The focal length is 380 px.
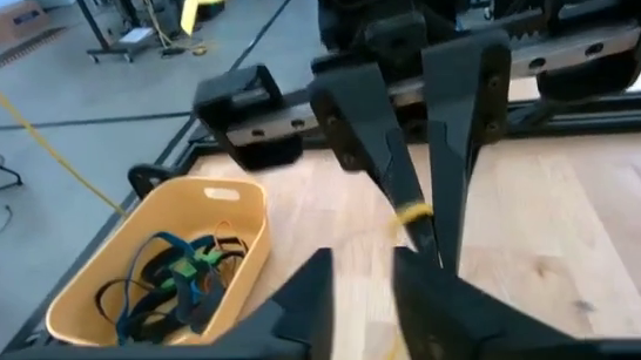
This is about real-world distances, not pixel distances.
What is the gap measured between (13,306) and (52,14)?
5.284 m

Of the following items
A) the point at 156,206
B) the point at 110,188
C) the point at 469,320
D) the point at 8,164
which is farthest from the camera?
the point at 8,164

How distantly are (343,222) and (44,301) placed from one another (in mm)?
1682

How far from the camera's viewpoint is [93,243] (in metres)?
1.803

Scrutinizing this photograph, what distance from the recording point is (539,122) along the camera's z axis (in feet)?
1.627

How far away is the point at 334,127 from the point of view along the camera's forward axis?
15.7cm

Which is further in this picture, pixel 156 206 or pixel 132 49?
pixel 132 49

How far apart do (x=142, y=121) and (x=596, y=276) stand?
9.633 ft

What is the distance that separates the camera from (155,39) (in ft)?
13.553

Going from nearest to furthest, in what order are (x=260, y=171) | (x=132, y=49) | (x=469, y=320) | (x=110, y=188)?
(x=469, y=320) → (x=260, y=171) → (x=110, y=188) → (x=132, y=49)

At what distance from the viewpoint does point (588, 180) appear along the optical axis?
1.396ft

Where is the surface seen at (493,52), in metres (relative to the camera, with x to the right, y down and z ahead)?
(0.061, -0.045, 0.134)

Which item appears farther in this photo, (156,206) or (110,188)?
(110,188)

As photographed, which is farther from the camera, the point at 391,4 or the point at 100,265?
the point at 100,265

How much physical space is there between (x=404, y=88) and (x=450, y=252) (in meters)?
0.075

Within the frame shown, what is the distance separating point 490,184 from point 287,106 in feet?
1.157

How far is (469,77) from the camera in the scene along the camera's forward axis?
131 millimetres

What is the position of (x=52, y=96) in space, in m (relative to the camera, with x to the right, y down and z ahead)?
(-2.477, -0.769, 3.533)

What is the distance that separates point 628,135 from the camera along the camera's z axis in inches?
18.54

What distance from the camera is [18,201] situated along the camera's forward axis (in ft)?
7.293

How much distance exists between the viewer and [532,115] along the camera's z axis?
0.495m

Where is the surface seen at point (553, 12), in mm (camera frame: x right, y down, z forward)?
(89, -64, 144)

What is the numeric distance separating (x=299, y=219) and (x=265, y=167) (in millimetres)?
269
